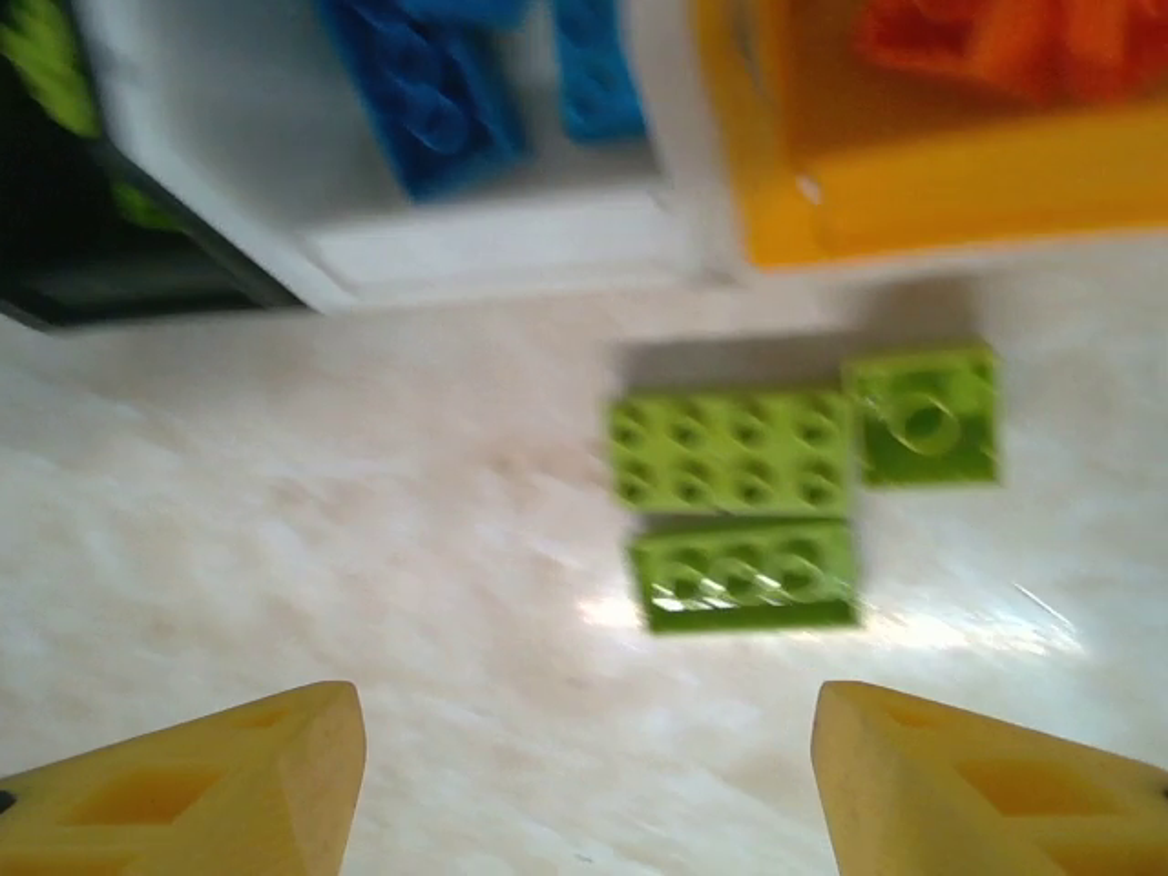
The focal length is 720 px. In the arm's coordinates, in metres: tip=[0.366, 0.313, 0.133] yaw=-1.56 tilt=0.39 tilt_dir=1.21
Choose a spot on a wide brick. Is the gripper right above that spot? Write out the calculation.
Wide brick: at (730, 451)
Going straight down, the gripper lands at: (728, 463)
Offset right in the image ≈ 0.000 m
Offset up in the image ≈ 0.003 m
Image right, in the arm's axes = (cos(yaw), sin(yaw)) = (cos(-1.56), sin(-1.56)) = (0.011, -1.000)
Image up, in the arm's axes = (-sin(yaw), cos(yaw)) = (1.000, 0.011)
Move = offset right * image right + offset up * image up = 0.000 * (0.011, -1.000) + 0.003 * (1.000, 0.011) = (0.003, 0.000) m
New position = tip + move = (0.366, 0.313) + (0.003, 0.000) = (0.369, 0.313) m
Length of the move = sqrt(0.003^2 + 0.000^2) = 0.003 m
Lined up (within 0.02 m)? 0.003 < 0.02, so yes
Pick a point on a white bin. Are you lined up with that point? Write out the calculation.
White bin: at (493, 236)
Going straight down, the gripper lands at: (728, 463)
Offset right in the image ≈ -0.054 m
Offset up in the image ≈ 0.058 m
Image right, in the arm's axes = (cos(yaw), sin(yaw)) = (cos(-1.56), sin(-1.56)) = (0.011, -1.000)
Image up, in the arm's axes = (-sin(yaw), cos(yaw)) = (1.000, 0.011)
Move = offset right * image right + offset up * image up = -0.054 * (0.011, -1.000) + 0.058 * (1.000, 0.011) = (0.057, 0.055) m
New position = tip + move = (0.366, 0.313) + (0.057, 0.055) = (0.423, 0.368) m
Length of the move = sqrt(0.057^2 + 0.055^2) = 0.079 m
Lined up (within 0.02 m)? 0.079 >= 0.02, so no
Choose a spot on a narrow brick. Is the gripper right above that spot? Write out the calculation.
Narrow brick: at (745, 572)
Going straight down, the gripper lands at: (728, 463)
Offset right in the image ≈ 0.005 m
Offset up in the image ≈ -0.036 m
Image right, in the arm's axes = (cos(yaw), sin(yaw)) = (cos(-1.56), sin(-1.56)) = (0.011, -1.000)
Image up, in the arm's axes = (-sin(yaw), cos(yaw)) = (1.000, 0.011)
Move = offset right * image right + offset up * image up = 0.005 * (0.011, -1.000) + (-0.036) * (1.000, 0.011) = (-0.036, -0.005) m
New position = tip + move = (0.366, 0.313) + (-0.036, -0.005) = (0.330, 0.308) m
Length of the move = sqrt((-0.036)^2 + (-0.005)^2) = 0.036 m
Lined up (within 0.02 m)? 0.036 >= 0.02, so no
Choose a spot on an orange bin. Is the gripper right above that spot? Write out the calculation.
Orange bin: at (949, 183)
Going straight down, the gripper lands at: (728, 463)
Offset right in the image ≈ 0.041 m
Offset up in the image ≈ 0.068 m
Image right, in the arm's axes = (cos(yaw), sin(yaw)) = (cos(-1.56), sin(-1.56)) = (0.011, -1.000)
Image up, in the arm's axes = (-sin(yaw), cos(yaw)) = (1.000, 0.011)
Move = offset right * image right + offset up * image up = 0.041 * (0.011, -1.000) + 0.068 * (1.000, 0.011) = (0.068, -0.040) m
New position = tip + move = (0.366, 0.313) + (0.068, -0.040) = (0.434, 0.273) m
Length of the move = sqrt(0.068^2 + (-0.040)^2) = 0.079 m
Lined up (within 0.02 m)? 0.079 >= 0.02, so no
